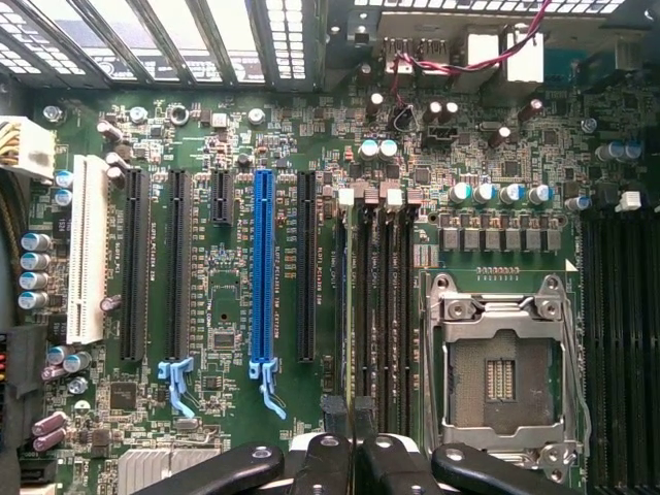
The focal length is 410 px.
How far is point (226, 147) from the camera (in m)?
0.204
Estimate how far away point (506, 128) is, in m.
0.197
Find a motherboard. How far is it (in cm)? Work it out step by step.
Pixel: (243, 258)
Edge pixels: (25, 290), (584, 286)
Apparent size = √((584 − 25)² + (290 − 286)²) = 559 px
Actual size ≈ 27.6 cm
Depth = focal length × actual size ÷ apparent size = 410 × 27.6 ÷ 559 = 20.2 cm
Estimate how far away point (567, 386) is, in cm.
20.1
